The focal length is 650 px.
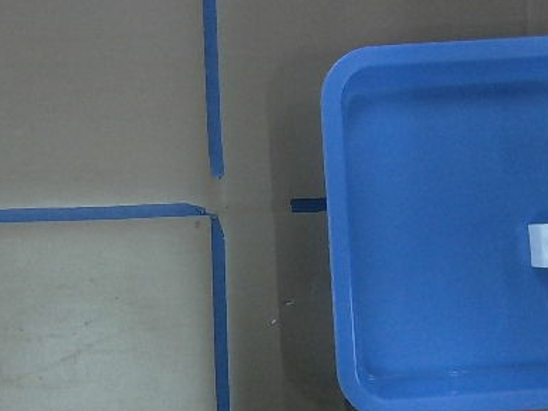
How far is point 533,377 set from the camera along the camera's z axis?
0.500 meters

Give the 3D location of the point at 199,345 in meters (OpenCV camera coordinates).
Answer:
(-0.057, 0.107, 0.488)

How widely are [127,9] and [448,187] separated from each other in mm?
276

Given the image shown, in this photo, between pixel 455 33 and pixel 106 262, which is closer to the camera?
pixel 106 262

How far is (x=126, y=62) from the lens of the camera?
0.491m

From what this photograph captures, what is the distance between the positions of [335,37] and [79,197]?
227mm

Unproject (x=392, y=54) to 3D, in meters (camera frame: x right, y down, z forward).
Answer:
(0.082, -0.106, 0.476)

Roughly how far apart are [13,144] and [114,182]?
81 millimetres

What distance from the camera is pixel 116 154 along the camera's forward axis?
48.8 cm

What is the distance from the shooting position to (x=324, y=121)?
0.468m

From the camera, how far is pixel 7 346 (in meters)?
0.475

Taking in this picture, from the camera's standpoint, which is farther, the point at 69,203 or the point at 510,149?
the point at 510,149

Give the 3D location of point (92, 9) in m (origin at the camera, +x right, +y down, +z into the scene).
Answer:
(-0.136, -0.146, 0.490)

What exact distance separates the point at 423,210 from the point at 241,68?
0.572 ft

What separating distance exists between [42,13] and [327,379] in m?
0.349

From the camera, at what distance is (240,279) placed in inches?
19.42

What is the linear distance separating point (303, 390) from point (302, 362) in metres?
0.022

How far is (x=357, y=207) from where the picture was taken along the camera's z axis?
0.503 meters

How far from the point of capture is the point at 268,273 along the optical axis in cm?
49.5

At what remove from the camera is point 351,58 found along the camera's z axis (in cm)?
47.1
